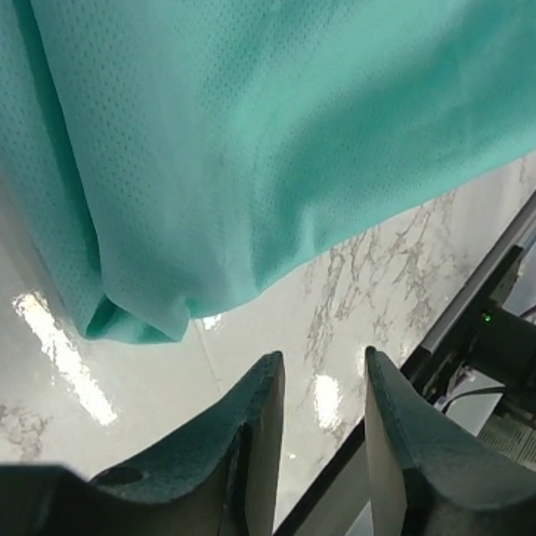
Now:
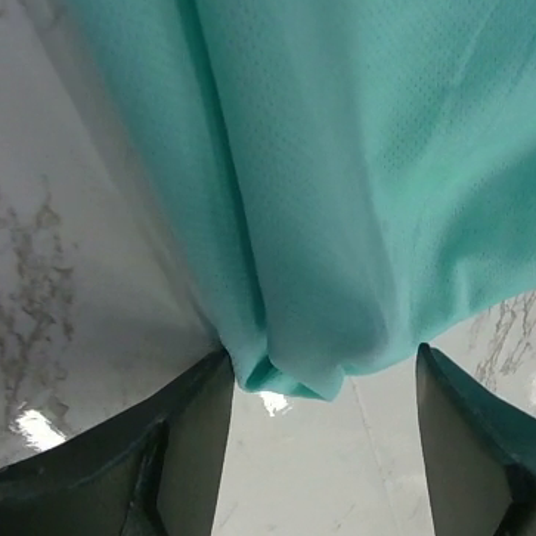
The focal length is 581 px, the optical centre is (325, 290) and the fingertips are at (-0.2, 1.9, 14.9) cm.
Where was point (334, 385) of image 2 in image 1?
[179, 328]
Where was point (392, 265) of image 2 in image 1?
[230, 203]
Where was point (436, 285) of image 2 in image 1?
[280, 227]
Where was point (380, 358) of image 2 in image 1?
[223, 300]
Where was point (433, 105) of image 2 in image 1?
[256, 31]
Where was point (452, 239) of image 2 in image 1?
[293, 180]
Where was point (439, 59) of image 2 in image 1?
out of view
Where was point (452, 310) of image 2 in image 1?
[297, 252]
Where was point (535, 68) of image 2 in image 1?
out of view
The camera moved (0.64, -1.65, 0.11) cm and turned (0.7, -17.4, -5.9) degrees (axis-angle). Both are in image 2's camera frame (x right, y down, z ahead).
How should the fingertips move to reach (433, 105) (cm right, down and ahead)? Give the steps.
Same point in image 1: (256, 31)
Lens distortion: small
Without the rotation = (256, 31) rotated by (-0.7, 17.4, 5.9) degrees = (461, 39)
Parallax in y = 39 − 105 = -66 px
Pixels from centre = 39 − 290 = -251 px
Depth = (focal length × move down − pixels from centre × move ahead) / parallax = (581 × (-1.65) − (-251) × 0.11) / (-66) = (-958.65 − (-27.61)) / (-66) = -931.04 / (-66) = 14.1 cm
Right of the camera = (x − centre x) × depth / focal length = (433 − 325) × 14.1 / 581 = 2.6 cm
Down from the camera = (y − centre y) × depth / focal length = (105 − 290) × 14.1 / 581 = -4.5 cm
From the fingertips = (right, down, depth) − fingertips = (2.6, -4.5, 14.1) − (-0.2, 1.9, 14.9) = (2.8, -6.4, -0.8) cm
Would closing now pinch that exact spot? no
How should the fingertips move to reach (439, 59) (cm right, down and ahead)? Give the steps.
Same point in image 1: out of view, so can't triangulate
Depth by eye ≈ 13.5 cm
Right of the camera = (x − centre x) × depth / focal length = (439 − 325) × 13.5 / 581 = 2.6 cm
Down from the camera = (y − centre y) × depth / focal length = (59 − 290) × 13.5 / 581 = -5.4 cm
From the fingertips = (right, down, depth) − fingertips = (2.6, -5.4, 13.5) − (-0.2, 1.9, 14.9) = (2.8, -7.3, -1.4) cm
Would closing now pinch that exact spot? no
